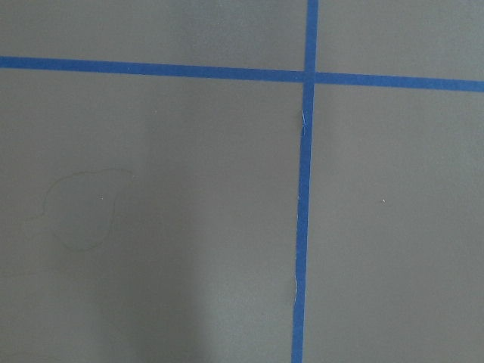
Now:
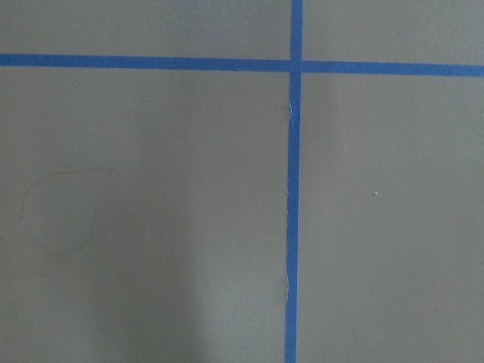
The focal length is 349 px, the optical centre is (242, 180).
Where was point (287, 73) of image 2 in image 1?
[301, 84]
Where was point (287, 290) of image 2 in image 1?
[295, 291]
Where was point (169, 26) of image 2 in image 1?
[190, 36]
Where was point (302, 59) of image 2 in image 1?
[316, 71]
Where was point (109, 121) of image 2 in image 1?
[130, 124]
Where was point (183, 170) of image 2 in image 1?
[199, 173]
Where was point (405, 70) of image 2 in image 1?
[413, 84]
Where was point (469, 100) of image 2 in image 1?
[474, 114]
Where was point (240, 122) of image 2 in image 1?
[255, 128]
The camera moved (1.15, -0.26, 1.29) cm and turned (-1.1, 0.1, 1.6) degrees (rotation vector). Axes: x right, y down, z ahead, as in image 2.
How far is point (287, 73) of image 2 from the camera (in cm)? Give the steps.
In image 1: (301, 84)
Lens distortion: small
Without the rotation = (301, 84) rotated by (1.1, -0.1, -1.6) degrees = (298, 75)
Parallax in x = 298 − 287 = 11 px
Pixels from centre = 298 − 242 = 56 px
Depth = (focal length × move right − pixels from centre × move ahead) / parallax = (349 × 1.15 − 56 × 1.29) / 11 = (401.35 − 72.24) / 11 = 329.11 / 11 = 29.9 cm
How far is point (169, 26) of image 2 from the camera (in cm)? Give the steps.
In image 1: (190, 36)
Lens distortion: small
Without the rotation = (190, 36) rotated by (1.1, -0.1, -1.6) degrees = (185, 30)
Parallax in x = 185 − 169 = 16 px
Pixels from centre = 185 − 242 = -57 px
Depth = (focal length × move right − pixels from centre × move ahead) / parallax = (349 × 1.15 − (-57) × 1.29) / 16 = (401.35 − (-73.53)) / 16 = 474.88 / 16 = 29.7 cm
